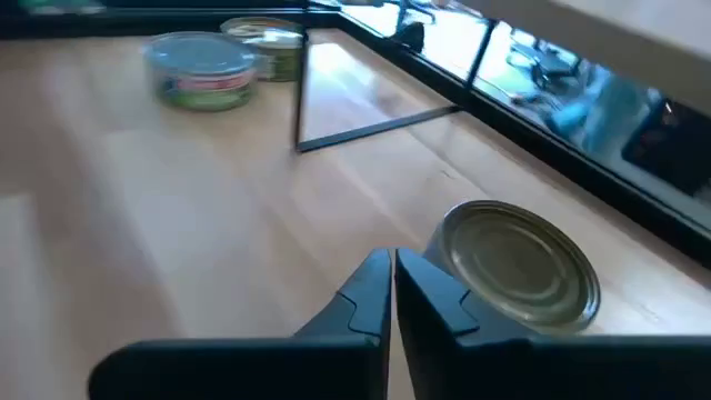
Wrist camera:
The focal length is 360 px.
**In this picture, how far from the camera is the gold-topped tin @ (517, 267), in metres? Tell me briefly.**
Estimated at 0.171 meters.

**In this picture, how far from the camera is the point at (43, 316), in metres? Tell me briefly.**
Somewhere near 0.151 meters.

**i need the depth for the point at (490, 167)
Report lengths in metres. Tell me briefly.**
That's 0.310 meters.

**Need depth of the point at (53, 252) from the camera. Report lengths in metres. Tell me briefly.**
The depth is 0.174 meters.

